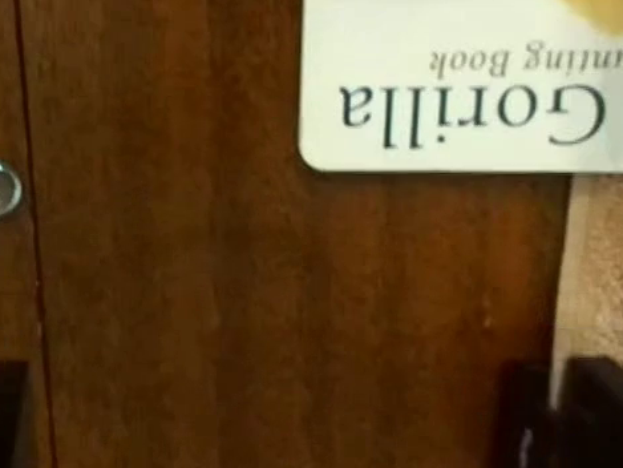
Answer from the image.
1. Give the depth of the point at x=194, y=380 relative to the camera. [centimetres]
34.0cm
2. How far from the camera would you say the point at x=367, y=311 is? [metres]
0.343m
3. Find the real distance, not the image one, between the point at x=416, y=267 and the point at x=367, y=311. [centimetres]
2.2cm
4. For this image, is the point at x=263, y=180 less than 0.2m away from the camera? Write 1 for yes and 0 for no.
0
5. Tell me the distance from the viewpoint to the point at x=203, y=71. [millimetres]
315mm
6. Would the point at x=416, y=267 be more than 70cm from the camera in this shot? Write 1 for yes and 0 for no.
0
